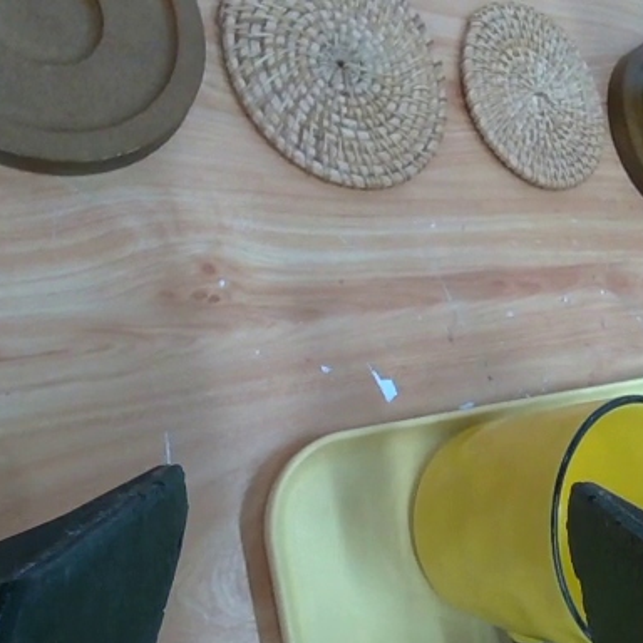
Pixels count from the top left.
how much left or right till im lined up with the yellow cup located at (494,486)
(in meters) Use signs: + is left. -0.040
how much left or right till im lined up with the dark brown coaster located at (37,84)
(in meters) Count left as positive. 0.112
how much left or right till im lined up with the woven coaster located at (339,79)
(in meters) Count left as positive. 0.020
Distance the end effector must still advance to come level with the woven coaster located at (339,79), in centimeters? 19.9
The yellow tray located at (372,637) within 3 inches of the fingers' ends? No.
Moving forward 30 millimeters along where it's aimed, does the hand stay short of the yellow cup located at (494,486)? Yes.
